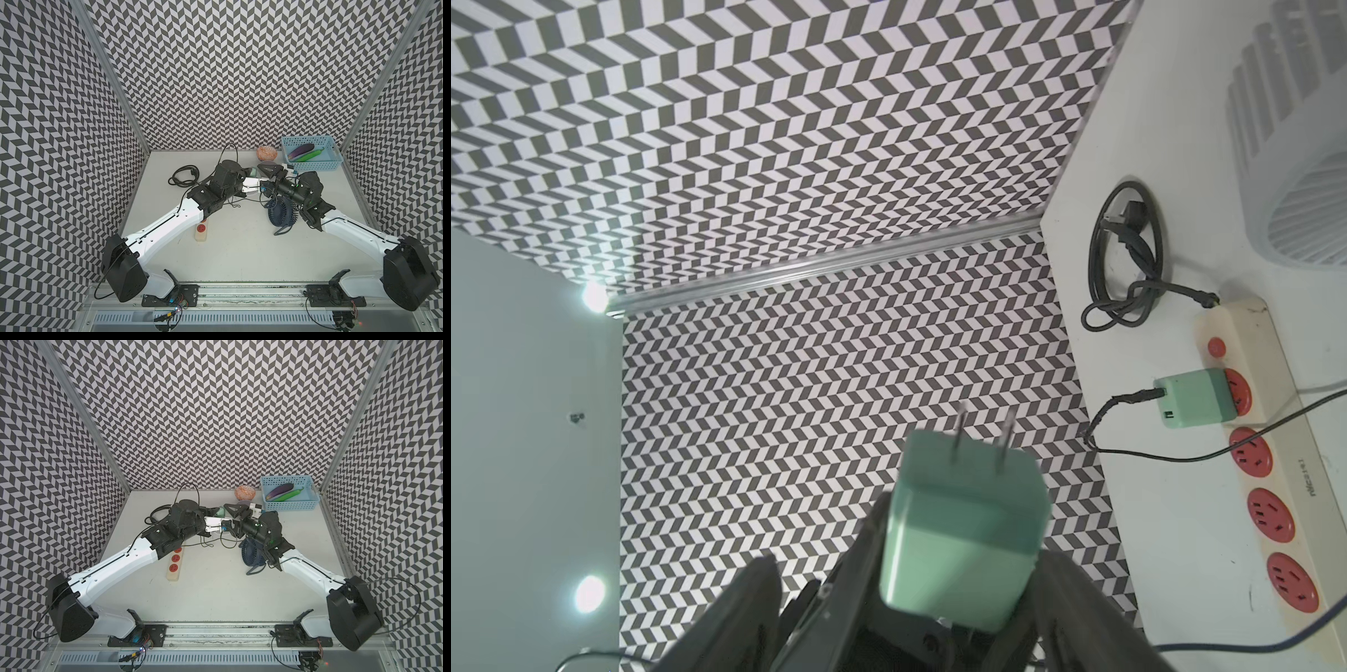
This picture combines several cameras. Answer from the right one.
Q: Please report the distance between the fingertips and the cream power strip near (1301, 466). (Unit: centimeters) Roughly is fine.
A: 34
